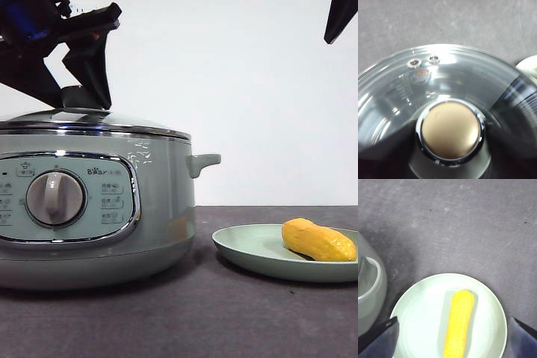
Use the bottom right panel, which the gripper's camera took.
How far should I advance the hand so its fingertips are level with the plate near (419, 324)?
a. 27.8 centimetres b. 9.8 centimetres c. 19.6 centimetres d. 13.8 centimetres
c
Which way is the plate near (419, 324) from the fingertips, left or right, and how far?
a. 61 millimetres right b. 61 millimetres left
b
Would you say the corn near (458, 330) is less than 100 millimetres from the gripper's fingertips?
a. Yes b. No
b
